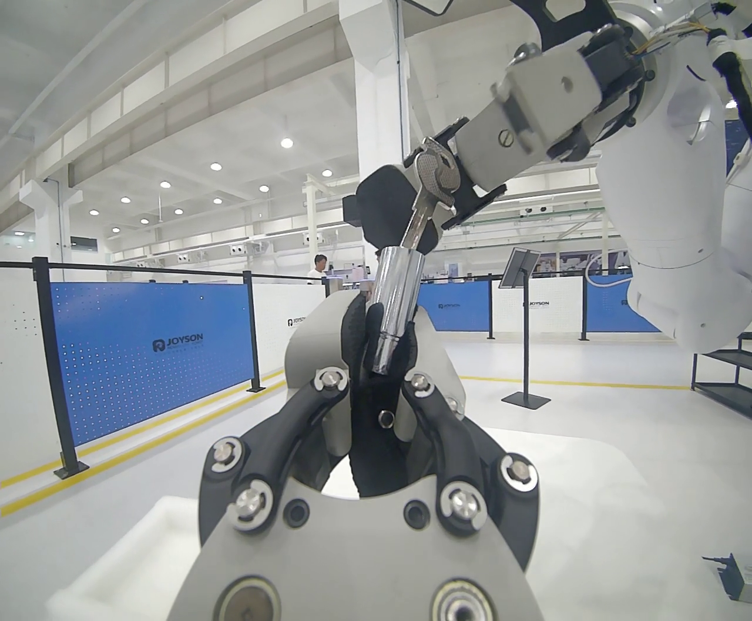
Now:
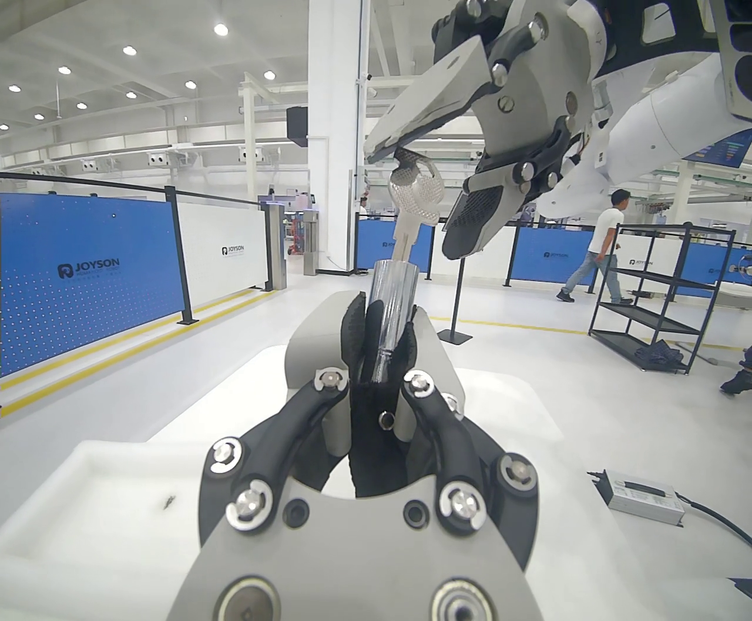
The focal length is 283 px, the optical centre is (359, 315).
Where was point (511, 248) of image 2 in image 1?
[581, 296]
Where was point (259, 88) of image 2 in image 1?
[319, 184]
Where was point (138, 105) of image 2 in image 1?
[223, 208]
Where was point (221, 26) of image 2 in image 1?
[287, 140]
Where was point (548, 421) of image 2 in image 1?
[646, 493]
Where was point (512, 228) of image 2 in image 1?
[579, 277]
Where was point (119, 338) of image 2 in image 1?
[197, 405]
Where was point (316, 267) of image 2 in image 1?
hidden
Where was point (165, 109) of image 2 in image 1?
[244, 209]
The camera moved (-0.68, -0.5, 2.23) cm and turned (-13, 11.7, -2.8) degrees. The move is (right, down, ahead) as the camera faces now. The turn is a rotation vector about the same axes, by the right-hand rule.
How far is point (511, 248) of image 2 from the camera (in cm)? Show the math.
Match in image 1: (581, 296)
Lens distortion: small
With the camera's turn undone = (581, 296) rotated by (13, -11.7, 2.8) degrees = (507, 245)
Shift in x = 507 − 511 = -4 px, too small to triangulate
Depth by eye ≈ 487.6 cm
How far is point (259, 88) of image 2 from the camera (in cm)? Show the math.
Match in image 1: (319, 184)
Lens distortion: too large to triangulate
Depth by eye ≈ 458.2 cm
